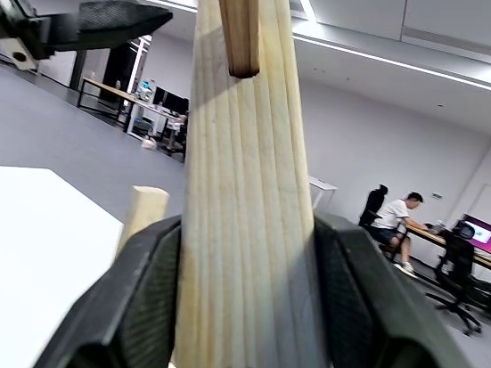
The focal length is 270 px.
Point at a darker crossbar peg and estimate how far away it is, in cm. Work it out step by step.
Position in the image: (238, 17)
Edges: (221, 16), (257, 16)
Size in the image = 257 - 221 = 36 px
True size ≈ 1.1 cm
Distance = focal length · true size / size in the image = 270 · 1.1 / 36 = 8.2 cm
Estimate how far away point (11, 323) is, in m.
0.325
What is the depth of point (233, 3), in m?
0.073
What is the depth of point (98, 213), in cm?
62.5
